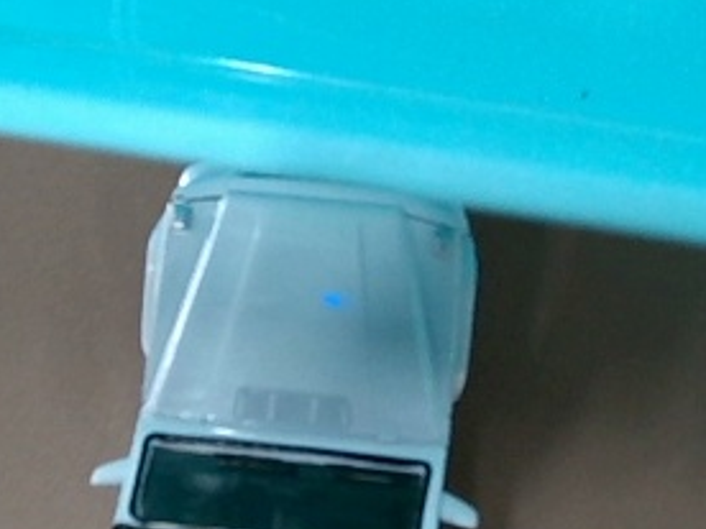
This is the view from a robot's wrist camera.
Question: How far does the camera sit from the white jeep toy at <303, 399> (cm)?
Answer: The camera sees the white jeep toy at <303, 399> at a depth of 14.4 cm.

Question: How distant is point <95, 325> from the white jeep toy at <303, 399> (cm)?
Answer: The real-world distance between the white jeep toy at <303, 399> and point <95, 325> is approximately 6.1 cm.

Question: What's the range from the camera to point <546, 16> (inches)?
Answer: Point <546, 16> has a depth from the camera of 6.9 in.

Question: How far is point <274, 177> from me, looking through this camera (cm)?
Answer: The range from the camera to point <274, 177> is 15.3 cm.

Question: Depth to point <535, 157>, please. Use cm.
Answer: Along the camera's viewing axis, point <535, 157> is 14.7 cm out.

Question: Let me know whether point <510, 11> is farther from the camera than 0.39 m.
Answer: nope

